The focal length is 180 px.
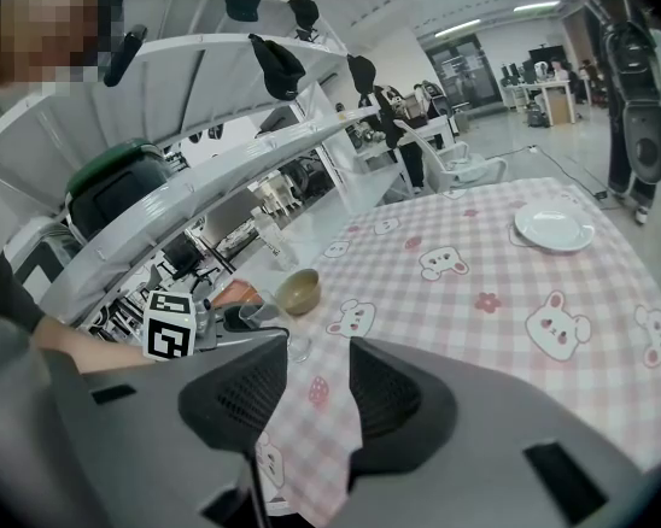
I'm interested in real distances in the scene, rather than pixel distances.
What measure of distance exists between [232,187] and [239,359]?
91.7 cm

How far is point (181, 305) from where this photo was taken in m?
0.192

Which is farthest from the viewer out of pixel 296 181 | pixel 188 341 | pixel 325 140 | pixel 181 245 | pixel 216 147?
pixel 216 147

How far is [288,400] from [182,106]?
1.083 metres

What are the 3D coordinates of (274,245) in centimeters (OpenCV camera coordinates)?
(-17.1, -5.6, 53.4)

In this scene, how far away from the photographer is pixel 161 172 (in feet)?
1.064

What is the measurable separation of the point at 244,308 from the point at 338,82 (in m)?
5.179

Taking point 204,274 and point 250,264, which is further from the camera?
point 204,274

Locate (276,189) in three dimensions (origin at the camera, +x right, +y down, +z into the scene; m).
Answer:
(-1.028, -1.423, 3.219)

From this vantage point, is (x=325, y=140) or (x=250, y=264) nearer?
(x=250, y=264)

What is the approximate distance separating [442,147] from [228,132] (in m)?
3.676

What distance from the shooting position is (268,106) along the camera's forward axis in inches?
39.05

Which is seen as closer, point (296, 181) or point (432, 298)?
point (432, 298)

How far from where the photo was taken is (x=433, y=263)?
0.313 metres

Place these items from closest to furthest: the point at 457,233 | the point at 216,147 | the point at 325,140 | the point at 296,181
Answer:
1. the point at 457,233
2. the point at 325,140
3. the point at 296,181
4. the point at 216,147

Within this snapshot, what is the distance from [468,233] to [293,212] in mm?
3460

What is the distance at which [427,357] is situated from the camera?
3.07 inches

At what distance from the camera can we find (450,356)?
191mm

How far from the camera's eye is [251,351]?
84mm

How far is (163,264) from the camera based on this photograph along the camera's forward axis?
2.230 meters

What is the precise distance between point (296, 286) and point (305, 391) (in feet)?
0.784

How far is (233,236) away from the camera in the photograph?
3.669 ft

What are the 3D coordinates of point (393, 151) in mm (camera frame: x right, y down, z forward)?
(461, -795, 1122)
